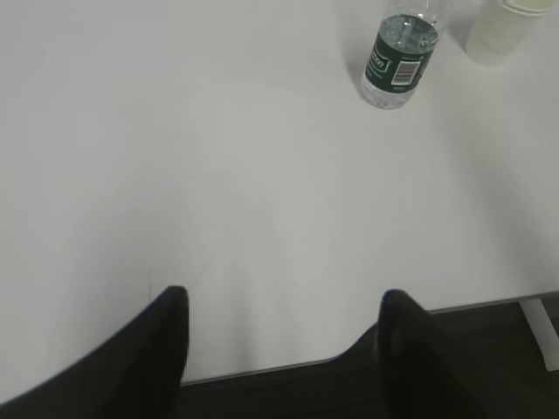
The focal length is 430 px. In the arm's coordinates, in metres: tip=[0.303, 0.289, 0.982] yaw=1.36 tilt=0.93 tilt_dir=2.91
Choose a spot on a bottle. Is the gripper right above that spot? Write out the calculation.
Bottle: pixel (412, 26)
Spot straight below the gripper: (273, 402)
Gap right in the image ≈ 0.112 m
Gap up in the image ≈ 0.284 m
Image right, in the arm's axes = (cos(yaw), sin(yaw)) = (cos(1.36), sin(1.36)) = (0.209, 0.978)
Image up, in the arm's axes = (-sin(yaw), cos(yaw)) = (-0.978, 0.209)
Move = gap right * image right + gap up * image up = 0.112 * (0.209, 0.978) + 0.284 * (-0.978, 0.209) = (-0.254, 0.169) m
Goal = tip + move = (0.303, 0.289) + (-0.254, 0.169) = (0.049, 0.458) m
Distance to move = sqrt((-0.254)^2 + 0.169^2) = 0.305 m
Lined up (within 0.02 m)? 0.305 >= 0.02, so no
